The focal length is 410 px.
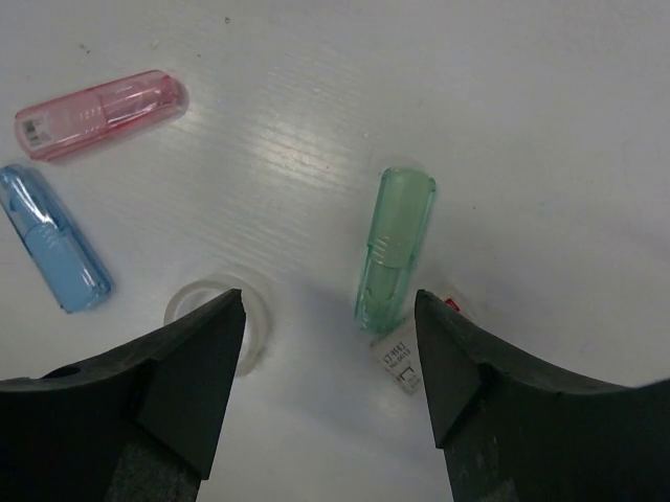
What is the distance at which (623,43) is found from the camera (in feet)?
0.649

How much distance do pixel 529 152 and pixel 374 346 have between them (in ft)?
0.411

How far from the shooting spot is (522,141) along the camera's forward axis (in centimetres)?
20.5

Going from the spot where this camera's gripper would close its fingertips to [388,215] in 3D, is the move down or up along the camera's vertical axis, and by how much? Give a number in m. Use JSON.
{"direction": "up", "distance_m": 0.035}

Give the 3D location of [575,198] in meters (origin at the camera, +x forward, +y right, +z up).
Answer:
(0.206, 0.117, 0.025)

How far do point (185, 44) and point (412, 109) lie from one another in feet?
0.397

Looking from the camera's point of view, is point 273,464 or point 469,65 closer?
point 469,65

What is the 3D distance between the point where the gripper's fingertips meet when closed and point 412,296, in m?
0.077

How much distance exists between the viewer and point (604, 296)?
210 millimetres

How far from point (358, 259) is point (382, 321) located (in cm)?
3.4

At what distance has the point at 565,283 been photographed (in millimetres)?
210

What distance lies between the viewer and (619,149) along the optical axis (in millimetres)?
203

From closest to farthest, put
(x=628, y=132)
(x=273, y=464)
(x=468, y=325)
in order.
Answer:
(x=468, y=325)
(x=628, y=132)
(x=273, y=464)

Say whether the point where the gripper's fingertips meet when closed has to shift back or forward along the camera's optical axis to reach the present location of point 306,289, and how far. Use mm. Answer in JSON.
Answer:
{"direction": "forward", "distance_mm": 69}

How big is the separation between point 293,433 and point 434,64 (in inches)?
8.23

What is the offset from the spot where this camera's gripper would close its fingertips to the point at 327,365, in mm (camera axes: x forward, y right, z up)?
(72, -3, -44)

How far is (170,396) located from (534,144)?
196 millimetres

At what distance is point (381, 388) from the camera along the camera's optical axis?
221 mm

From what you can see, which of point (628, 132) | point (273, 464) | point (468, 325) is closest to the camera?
point (468, 325)

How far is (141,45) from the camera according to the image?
0.689ft

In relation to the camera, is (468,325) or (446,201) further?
(446,201)

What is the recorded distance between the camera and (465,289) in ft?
0.701

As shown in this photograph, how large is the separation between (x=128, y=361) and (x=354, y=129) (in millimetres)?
159

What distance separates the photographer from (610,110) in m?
0.201

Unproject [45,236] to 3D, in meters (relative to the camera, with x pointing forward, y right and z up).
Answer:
(0.211, -0.155, 0.006)

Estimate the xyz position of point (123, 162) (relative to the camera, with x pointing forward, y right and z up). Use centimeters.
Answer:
(21.6, -11.8, 4.5)

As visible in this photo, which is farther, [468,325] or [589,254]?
[589,254]
